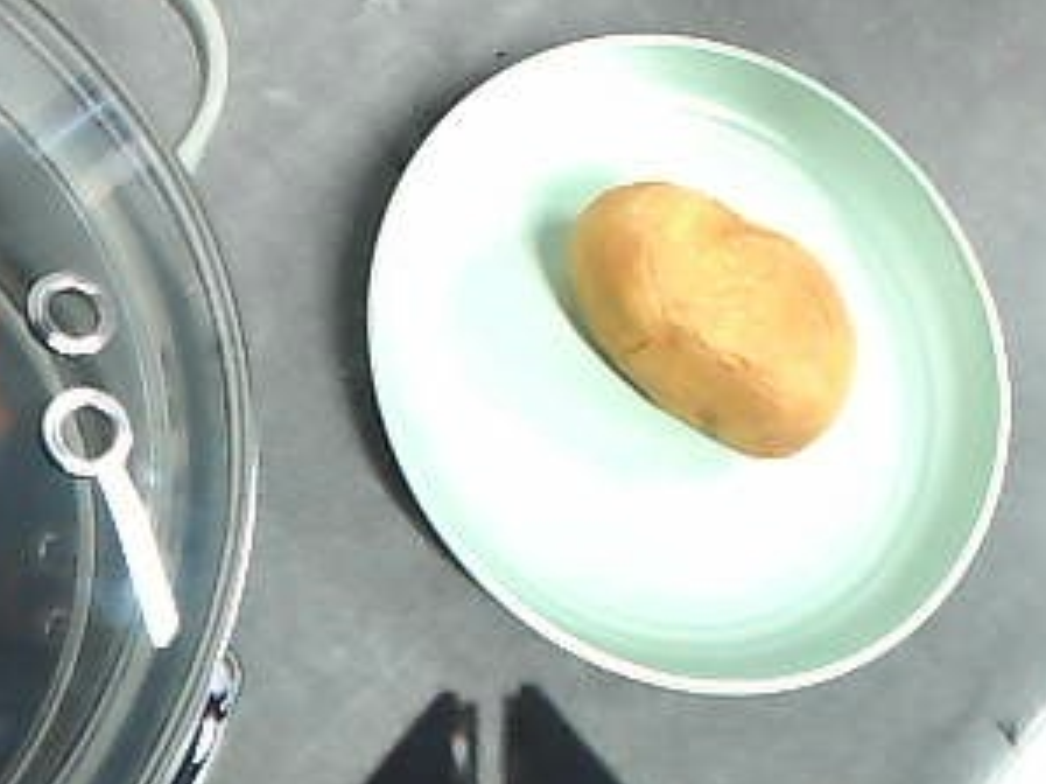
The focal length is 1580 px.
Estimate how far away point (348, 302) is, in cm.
47.0
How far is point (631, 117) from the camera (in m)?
0.508
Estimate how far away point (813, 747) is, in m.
0.464
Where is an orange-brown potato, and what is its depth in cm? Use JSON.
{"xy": [718, 316], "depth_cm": 44.4}
